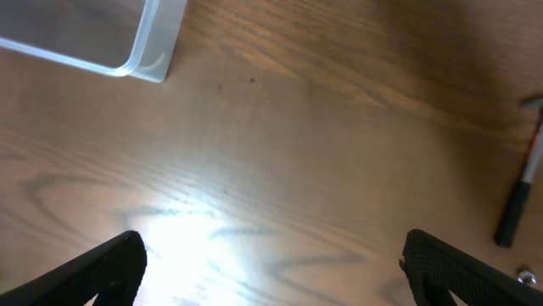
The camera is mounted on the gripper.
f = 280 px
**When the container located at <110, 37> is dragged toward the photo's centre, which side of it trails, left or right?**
left

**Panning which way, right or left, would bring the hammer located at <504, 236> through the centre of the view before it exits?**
right

